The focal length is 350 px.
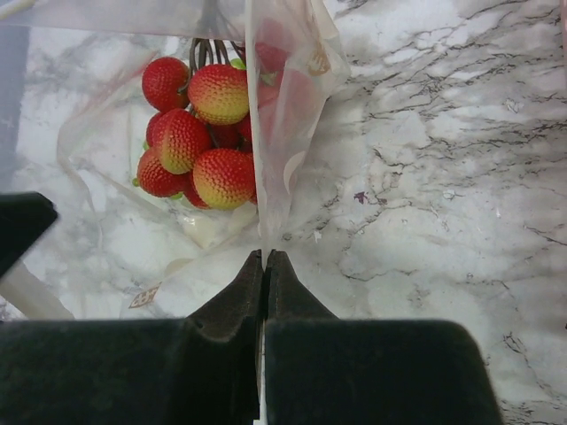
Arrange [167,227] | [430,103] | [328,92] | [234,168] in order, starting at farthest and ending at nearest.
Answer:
[167,227] > [328,92] > [430,103] > [234,168]

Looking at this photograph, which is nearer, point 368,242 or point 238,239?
point 368,242

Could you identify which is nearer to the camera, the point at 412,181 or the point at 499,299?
the point at 499,299

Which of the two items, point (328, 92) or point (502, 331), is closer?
point (502, 331)

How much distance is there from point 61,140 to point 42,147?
45 millimetres

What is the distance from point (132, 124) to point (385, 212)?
0.978 feet

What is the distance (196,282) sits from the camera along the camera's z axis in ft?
1.10

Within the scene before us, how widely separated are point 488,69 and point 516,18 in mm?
35

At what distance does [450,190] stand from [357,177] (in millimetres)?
67

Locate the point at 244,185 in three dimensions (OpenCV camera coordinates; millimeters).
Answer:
(-25, -18, 208)

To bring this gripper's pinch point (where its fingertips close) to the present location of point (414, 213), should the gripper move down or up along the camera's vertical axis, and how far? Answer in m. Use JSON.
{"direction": "up", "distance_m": 0.020}

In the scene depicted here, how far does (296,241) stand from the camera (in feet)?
0.95

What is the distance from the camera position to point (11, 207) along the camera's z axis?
100mm

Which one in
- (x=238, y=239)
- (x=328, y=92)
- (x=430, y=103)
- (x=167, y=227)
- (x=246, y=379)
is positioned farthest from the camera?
(x=167, y=227)

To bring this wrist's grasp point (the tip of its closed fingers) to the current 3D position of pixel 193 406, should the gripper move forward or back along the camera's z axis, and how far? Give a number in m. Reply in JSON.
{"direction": "back", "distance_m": 0.107}

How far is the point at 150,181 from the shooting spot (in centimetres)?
22.5

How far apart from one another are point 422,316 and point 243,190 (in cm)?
15.1

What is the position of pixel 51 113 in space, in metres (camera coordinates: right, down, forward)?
(-0.319, -0.138, 0.466)

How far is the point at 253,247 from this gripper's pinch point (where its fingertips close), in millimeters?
159

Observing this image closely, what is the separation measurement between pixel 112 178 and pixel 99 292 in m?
0.13

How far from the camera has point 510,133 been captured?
223 mm

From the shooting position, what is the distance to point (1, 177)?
20.91 inches

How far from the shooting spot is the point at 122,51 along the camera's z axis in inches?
15.97

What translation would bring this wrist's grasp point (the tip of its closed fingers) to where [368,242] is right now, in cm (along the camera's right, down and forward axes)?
(6.8, 0.1, 11.2)

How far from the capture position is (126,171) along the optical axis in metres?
0.39

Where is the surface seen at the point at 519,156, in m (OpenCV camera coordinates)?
(0.150, -0.038, 0.220)

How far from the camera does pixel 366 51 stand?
271 mm
